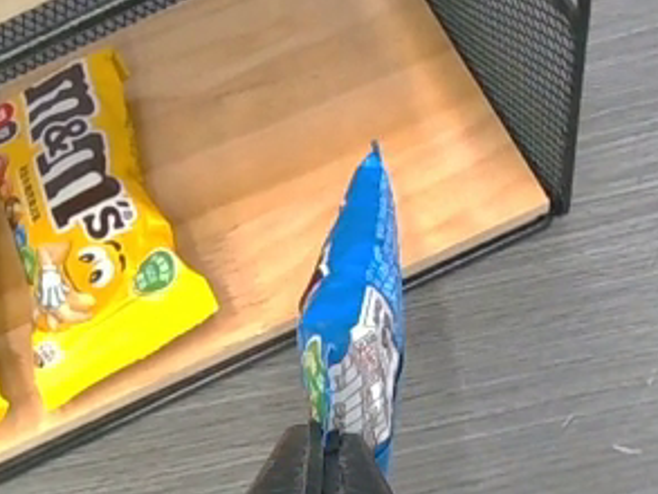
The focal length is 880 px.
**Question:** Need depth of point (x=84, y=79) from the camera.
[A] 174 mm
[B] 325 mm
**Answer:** B

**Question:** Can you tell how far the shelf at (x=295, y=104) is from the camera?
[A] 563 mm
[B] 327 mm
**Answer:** B

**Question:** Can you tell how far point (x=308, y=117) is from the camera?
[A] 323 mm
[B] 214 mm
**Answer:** A

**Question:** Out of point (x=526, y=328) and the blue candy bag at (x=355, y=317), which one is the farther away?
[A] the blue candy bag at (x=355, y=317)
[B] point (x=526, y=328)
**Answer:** B

